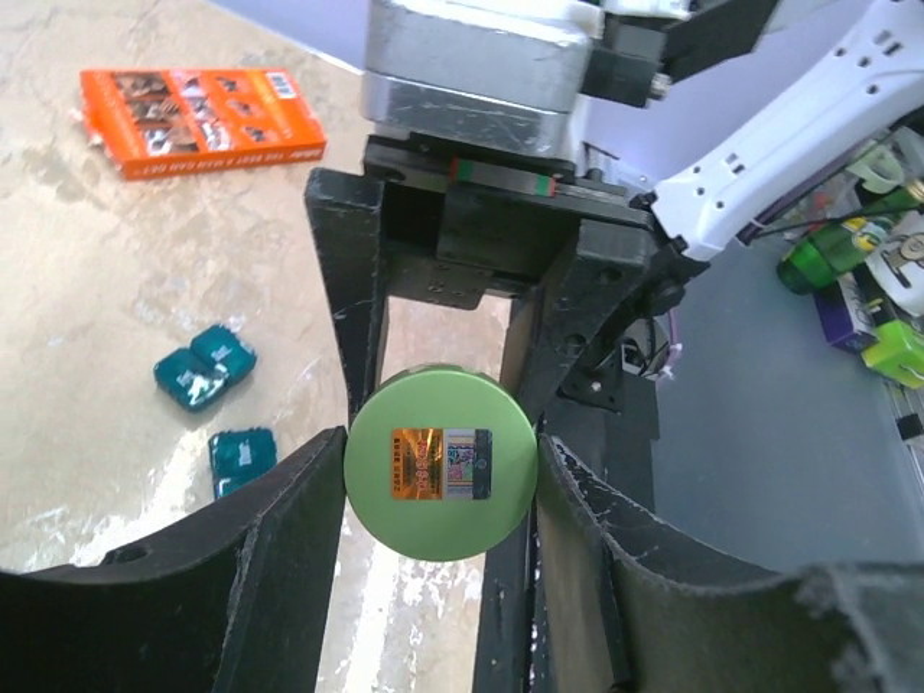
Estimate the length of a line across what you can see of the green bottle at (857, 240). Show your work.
Actual size ≈ 5.2 cm
Opposite edges: (845, 221), (868, 256)
Apparent size = √((868 − 845)² + (256 − 221)²) = 42 px
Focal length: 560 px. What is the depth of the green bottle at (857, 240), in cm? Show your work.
Distance from the camera = focal length × actual size ÷ apparent size = 560 × 5.2 ÷ 42 = 69.3 cm
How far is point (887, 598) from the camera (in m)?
0.032
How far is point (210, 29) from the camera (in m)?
0.573
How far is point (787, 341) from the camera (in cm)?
70.5
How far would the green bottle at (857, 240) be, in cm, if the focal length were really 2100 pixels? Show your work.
Distance from the camera = focal length × actual size ÷ apparent size = 2100 × 5.2 ÷ 42 = 260.0 cm
